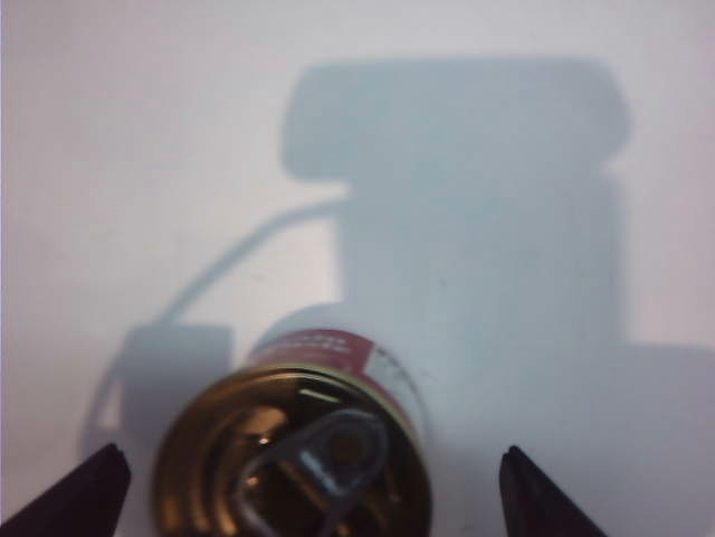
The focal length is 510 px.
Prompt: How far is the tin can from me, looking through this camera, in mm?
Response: Estimated at 97 mm.

